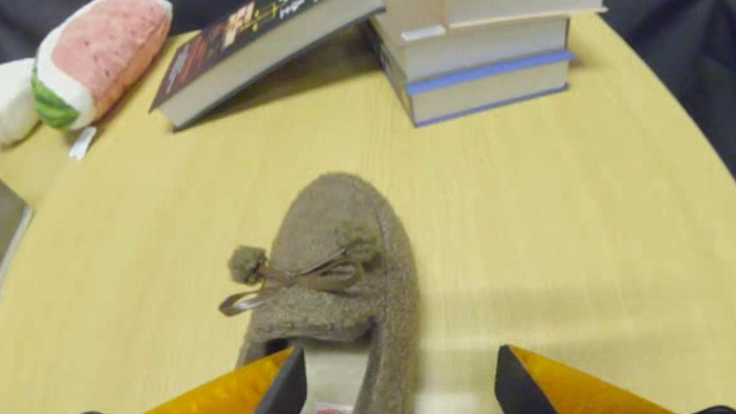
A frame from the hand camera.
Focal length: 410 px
In this image, the depth of pixel (503, 217) is roughly 26.0 cm.
Measured from the camera, the closer of pixel (492, 313) and pixel (518, 398) is pixel (518, 398).
The range from the camera to pixel (665, 238) is 21.8 cm.
